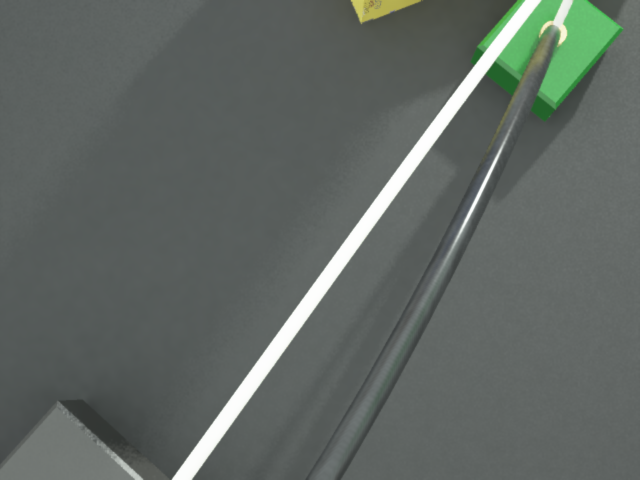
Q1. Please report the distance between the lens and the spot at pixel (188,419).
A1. 449 mm

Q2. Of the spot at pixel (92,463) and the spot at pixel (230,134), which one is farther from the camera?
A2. the spot at pixel (230,134)

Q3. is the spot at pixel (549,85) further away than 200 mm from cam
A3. yes

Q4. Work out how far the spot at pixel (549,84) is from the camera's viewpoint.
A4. 451 mm

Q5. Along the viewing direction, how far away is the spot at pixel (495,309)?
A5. 458 mm

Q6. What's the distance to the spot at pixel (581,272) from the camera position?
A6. 461 mm

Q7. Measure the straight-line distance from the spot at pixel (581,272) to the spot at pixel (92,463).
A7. 260 mm

